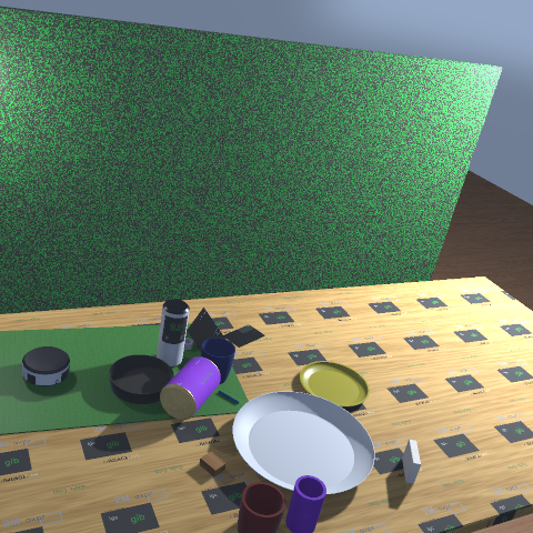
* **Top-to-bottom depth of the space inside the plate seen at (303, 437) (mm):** 21
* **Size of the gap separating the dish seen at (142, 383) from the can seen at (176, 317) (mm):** 13
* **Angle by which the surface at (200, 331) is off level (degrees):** 61
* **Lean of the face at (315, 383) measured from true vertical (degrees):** 90
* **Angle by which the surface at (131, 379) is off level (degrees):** 0
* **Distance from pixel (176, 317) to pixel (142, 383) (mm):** 142
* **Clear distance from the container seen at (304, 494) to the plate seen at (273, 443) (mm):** 11
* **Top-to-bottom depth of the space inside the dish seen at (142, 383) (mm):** 21
